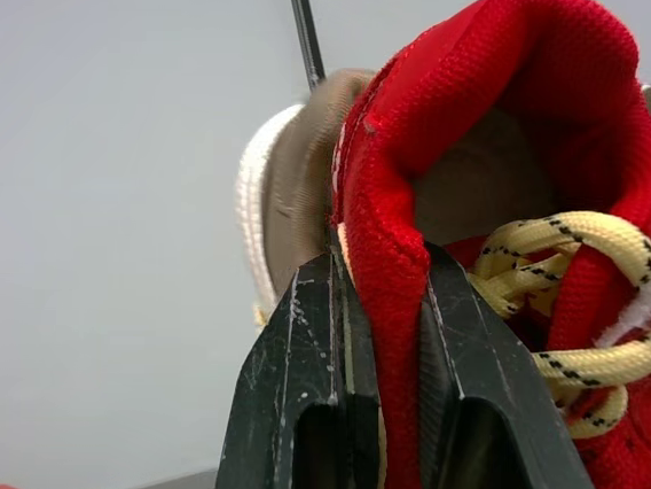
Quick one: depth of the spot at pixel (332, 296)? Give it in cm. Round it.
Somewhere near 7cm.

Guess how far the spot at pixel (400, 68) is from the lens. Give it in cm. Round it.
7cm, roughly.

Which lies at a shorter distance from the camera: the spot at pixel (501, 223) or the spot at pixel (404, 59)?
the spot at pixel (404, 59)

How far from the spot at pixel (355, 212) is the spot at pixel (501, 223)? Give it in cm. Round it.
Somewhere around 5cm.

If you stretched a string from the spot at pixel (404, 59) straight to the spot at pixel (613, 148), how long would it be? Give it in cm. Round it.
That's roughly 4cm.

